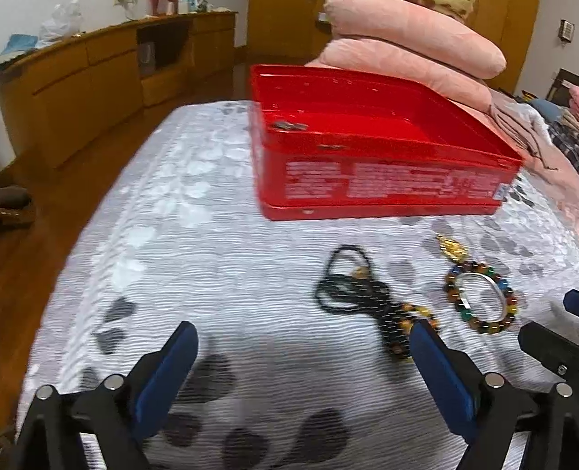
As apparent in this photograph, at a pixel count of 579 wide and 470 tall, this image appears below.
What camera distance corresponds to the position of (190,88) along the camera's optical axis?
6.113 feet

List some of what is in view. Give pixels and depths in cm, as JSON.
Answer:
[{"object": "grey-and-white patterned cloth", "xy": [221, 262], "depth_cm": 17.1}]

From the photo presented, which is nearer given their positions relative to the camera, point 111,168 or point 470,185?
point 470,185

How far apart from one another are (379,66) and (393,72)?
0.050m

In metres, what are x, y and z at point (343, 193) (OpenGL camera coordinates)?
(0.037, 0.029, -0.191)

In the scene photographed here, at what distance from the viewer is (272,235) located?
191mm

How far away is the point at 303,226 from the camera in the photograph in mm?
200

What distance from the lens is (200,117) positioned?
1.085ft

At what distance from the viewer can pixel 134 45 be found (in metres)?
1.194

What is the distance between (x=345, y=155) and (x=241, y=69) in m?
2.852

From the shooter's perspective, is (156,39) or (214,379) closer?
(214,379)

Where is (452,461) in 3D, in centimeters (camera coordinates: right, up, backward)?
(7.9, -11.2, -8.7)

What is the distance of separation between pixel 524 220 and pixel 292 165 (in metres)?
0.274

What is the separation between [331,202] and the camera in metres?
0.195

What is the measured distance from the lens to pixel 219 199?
0.701 feet

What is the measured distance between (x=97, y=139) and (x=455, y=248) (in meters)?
1.708

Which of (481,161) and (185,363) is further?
(481,161)

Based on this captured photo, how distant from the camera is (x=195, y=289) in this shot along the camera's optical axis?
155 millimetres
